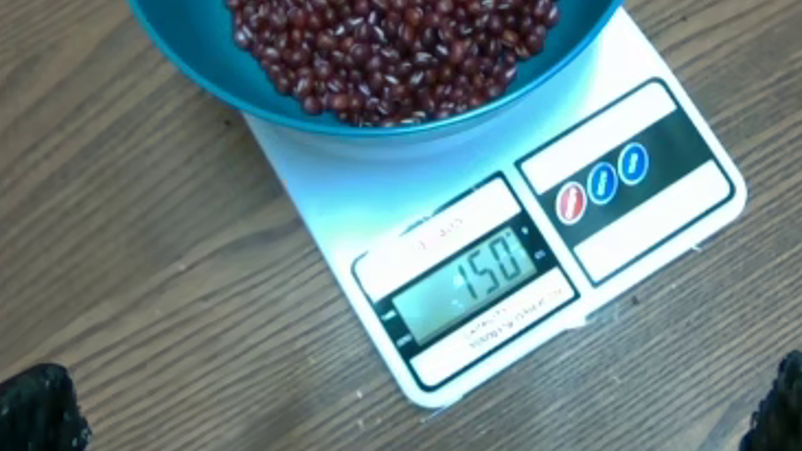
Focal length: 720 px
Hey, is the display at x=474, y=281 within 29 cm of your fingertips right now? Write 1 for yes and 0 for no.
1
Tell me if the tool tip is pointed at the scale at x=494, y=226 with no more than 5 cm of miss. Write 1 for yes and 0 for no.
0
Advance the TCP 30 cm along its approach direction: would it remain short of the scale? Write 1 for yes and 0 for no.
0
